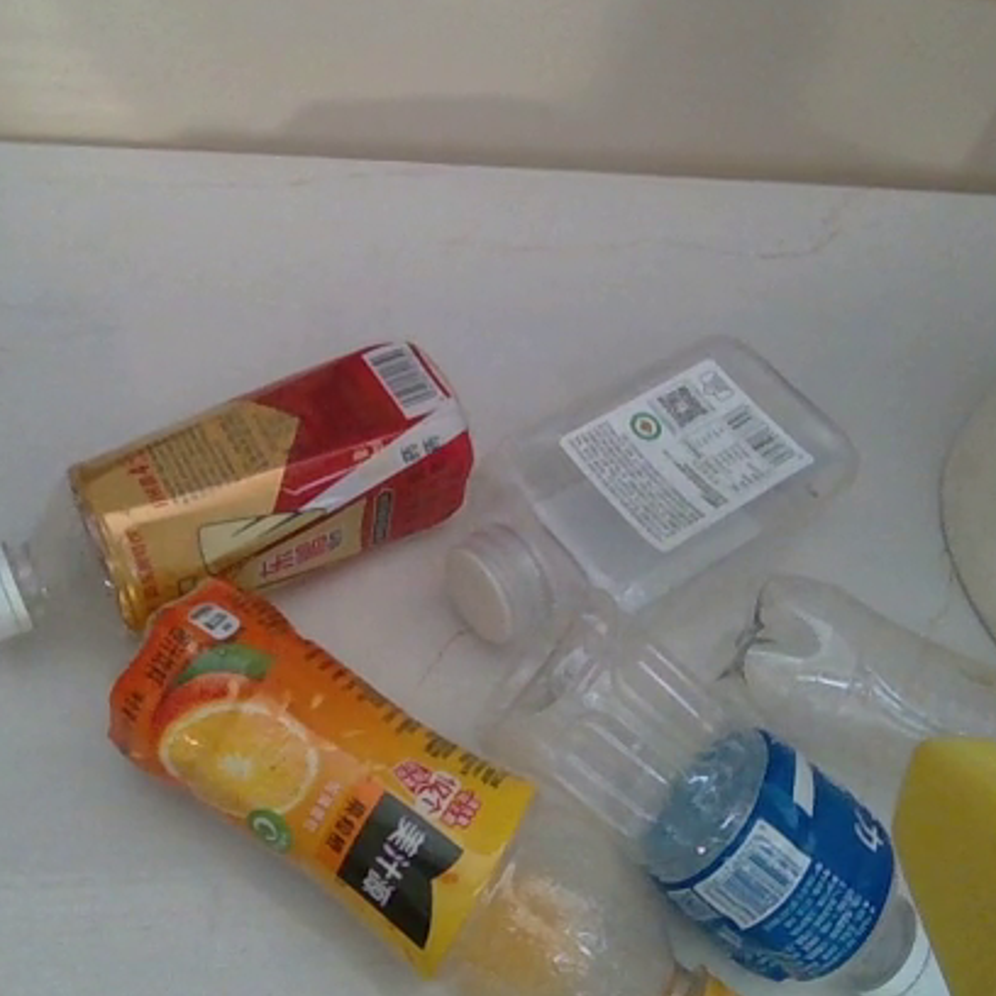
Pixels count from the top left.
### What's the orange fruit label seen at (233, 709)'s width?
approximately 5.3 cm

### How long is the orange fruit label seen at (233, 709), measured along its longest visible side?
approximately 11.9 cm

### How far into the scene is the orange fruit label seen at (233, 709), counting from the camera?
approximately 27.9 cm

